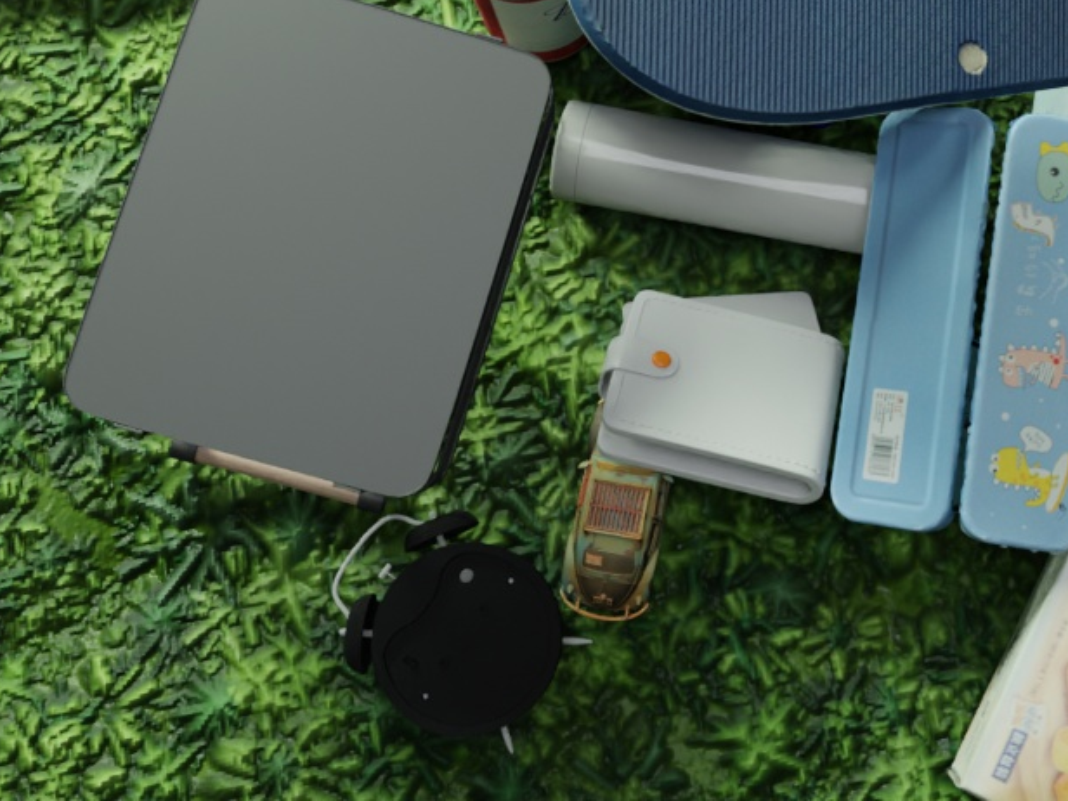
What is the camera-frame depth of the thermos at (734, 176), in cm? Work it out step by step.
Edges: (551, 151), (869, 209)
Physical size across the line of sight ≈ 16.8 cm
Apparent size = √((869 − 551)² + (209 − 151)²) = 323 px
Focal length ≈ 1590 px
Depth = focal length × physical size ÷ apparent size = 1590 × 16.8 ÷ 323 = 82.7 cm
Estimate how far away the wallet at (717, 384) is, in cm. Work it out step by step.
Edges: (599, 390), (839, 390)
Physical size across the line of sight ≈ 12.1 cm
Apparent size = 839 − 599 = 240 px
Depth = focal length × physical size ÷ apparent size = 1590 × 12.1 ÷ 240 = 80.2 cm
